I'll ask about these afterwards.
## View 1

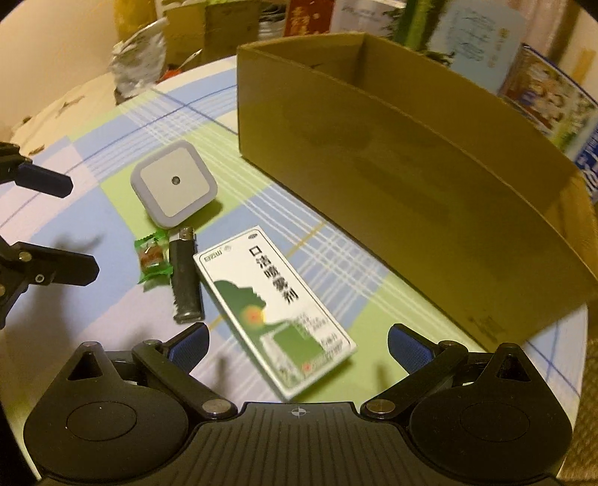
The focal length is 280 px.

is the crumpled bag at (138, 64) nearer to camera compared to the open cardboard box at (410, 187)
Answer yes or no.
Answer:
No
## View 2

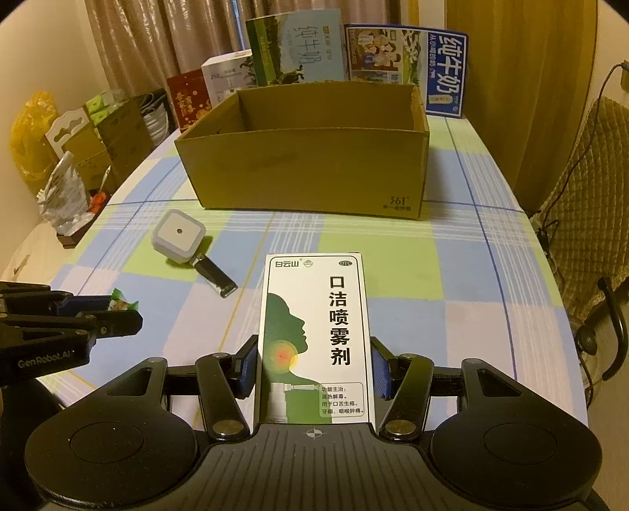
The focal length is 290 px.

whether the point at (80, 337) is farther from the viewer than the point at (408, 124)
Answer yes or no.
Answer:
No
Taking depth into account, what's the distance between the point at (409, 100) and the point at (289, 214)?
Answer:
28.7 centimetres
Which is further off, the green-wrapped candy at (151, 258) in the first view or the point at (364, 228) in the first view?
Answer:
The point at (364, 228) in the first view
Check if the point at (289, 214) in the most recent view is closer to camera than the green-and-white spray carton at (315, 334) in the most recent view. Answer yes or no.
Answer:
No
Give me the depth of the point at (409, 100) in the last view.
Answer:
42.0 centimetres
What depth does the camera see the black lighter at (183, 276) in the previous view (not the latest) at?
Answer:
19.7 centimetres
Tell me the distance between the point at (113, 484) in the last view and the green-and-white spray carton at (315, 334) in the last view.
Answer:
10.2 centimetres
